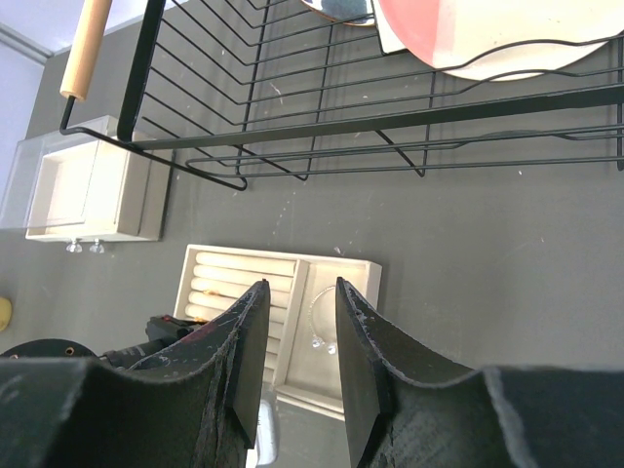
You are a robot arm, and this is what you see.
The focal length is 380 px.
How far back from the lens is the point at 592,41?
~28 centimeters
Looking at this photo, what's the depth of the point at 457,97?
~34 centimeters
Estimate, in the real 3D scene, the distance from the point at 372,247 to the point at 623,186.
~19 centimeters
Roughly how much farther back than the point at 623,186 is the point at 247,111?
~21 centimeters
